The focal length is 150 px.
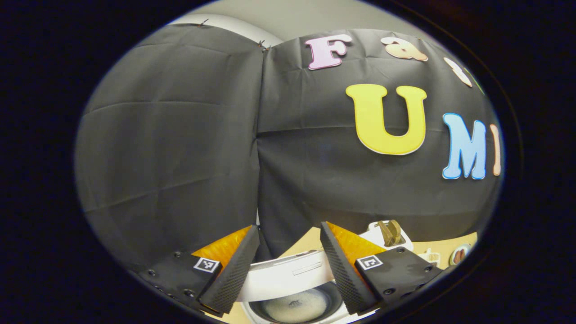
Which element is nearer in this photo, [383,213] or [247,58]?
[383,213]

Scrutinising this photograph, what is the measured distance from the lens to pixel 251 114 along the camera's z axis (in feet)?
2.36

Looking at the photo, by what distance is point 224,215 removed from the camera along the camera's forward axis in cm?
58.8

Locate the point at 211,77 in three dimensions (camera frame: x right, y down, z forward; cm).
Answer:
(-35.0, -44.4, 46.9)

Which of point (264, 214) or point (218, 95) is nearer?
point (218, 95)

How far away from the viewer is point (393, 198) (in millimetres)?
431

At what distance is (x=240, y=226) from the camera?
67.1cm

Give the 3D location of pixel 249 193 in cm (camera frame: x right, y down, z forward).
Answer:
(-21.3, 17.8, 73.1)

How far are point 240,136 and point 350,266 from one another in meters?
0.70

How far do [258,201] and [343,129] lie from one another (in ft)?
2.02

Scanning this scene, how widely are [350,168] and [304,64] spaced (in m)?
0.63

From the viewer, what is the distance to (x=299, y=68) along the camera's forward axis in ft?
1.98

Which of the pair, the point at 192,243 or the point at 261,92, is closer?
the point at 192,243

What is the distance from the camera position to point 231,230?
2.023 ft

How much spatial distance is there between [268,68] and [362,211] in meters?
1.00

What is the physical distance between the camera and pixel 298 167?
0.65 metres

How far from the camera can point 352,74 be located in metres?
0.46

